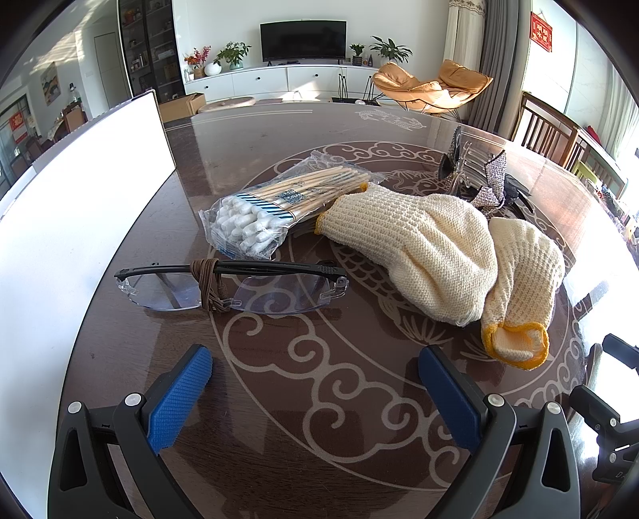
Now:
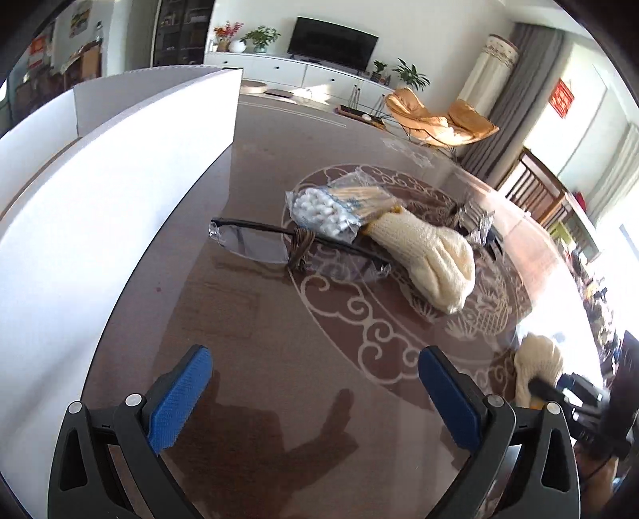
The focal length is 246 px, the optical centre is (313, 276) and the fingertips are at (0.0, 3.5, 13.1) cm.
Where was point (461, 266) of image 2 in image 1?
[469, 248]
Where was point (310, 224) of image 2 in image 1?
[228, 245]
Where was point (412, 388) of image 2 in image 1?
[398, 462]
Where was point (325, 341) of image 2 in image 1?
[254, 411]
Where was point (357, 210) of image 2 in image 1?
[292, 205]
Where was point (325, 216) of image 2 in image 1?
[241, 228]
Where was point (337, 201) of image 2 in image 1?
[258, 202]
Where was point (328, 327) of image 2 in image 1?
[258, 389]
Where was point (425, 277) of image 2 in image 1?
[406, 281]
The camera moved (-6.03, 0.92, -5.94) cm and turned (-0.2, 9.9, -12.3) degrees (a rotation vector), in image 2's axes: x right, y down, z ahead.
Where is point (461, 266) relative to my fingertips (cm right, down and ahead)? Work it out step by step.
Same point in image 1: (469, 248)
Lens distortion: too large to triangulate
Depth ≈ 17.5 cm
Right of the camera ≈ 12.0 cm
Down from the camera ≈ -0.9 cm
From the fingertips = (right, down, depth) − fingertips = (12.0, -0.9, 17.5) − (0.0, 3.5, 13.1) = (12.0, -4.4, 4.4) cm
Between the fingers? no
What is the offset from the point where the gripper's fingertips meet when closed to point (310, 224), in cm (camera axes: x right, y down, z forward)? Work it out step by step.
Same point in image 1: (228, 245)
Lens distortion: small
Corrected for the turn = (228, 245) rotated by (0.2, -9.9, 12.3) degrees = (187, 218)
Parallax in x = 187 − 310 = -123 px
Pixels from centre = 187 − 313 = -126 px
Depth = (focal length × move right − pixels from centre × move ahead) / parallax = (246 × (-6.03) − (-126) × (-5.94)) / (-123) = (-1483.38 − 748.44) / (-123) = -2231.82 / (-123) = 18.1 cm
Right of the camera = (x − centre x) × depth / focal length = (310 − 313) × 18.1 / 246 = -0.2 cm
Down from the camera = (y − centre y) × depth / focal length = (224 − 276) × 18.1 / 246 = -3.8 cm
From the fingertips = (right, down, depth) − fingertips = (-0.2, -3.8, 18.1) − (0.0, 3.5, 13.1) = (-0.2, -7.3, 5.0) cm
Between the fingers? no
